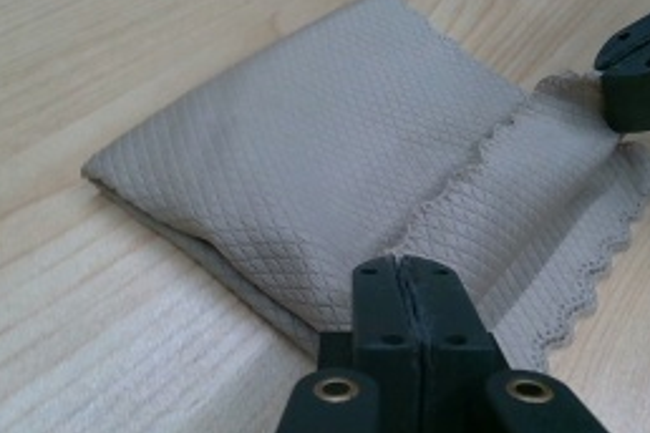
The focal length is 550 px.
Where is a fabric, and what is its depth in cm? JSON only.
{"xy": [359, 149], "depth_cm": 15.7}
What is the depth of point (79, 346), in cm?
12.3
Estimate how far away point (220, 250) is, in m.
0.132
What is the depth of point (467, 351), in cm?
7.7
